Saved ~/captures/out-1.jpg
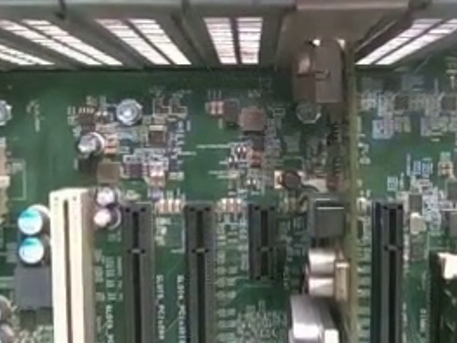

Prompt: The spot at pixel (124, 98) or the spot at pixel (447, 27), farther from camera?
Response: spot at pixel (124, 98)

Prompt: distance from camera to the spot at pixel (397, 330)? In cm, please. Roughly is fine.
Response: 22

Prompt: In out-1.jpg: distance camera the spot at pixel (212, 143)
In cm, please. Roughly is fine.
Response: 23

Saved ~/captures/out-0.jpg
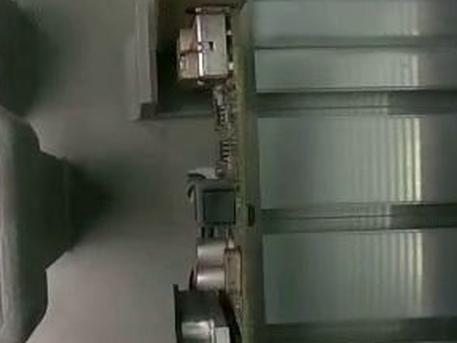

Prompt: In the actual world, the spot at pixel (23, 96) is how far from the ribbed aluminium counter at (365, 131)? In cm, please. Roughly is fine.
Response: 12

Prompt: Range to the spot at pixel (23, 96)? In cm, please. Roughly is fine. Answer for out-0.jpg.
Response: 20

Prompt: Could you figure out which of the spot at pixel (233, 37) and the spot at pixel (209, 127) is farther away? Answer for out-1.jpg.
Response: spot at pixel (209, 127)

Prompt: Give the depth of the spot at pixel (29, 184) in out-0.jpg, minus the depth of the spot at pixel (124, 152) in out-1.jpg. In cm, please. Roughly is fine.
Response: -16

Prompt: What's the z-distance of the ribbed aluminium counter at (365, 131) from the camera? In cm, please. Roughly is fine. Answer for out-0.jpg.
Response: 22

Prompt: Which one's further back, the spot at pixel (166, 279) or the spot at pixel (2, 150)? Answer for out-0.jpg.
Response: spot at pixel (166, 279)

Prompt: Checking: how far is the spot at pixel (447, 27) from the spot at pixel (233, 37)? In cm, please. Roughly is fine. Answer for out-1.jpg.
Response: 5

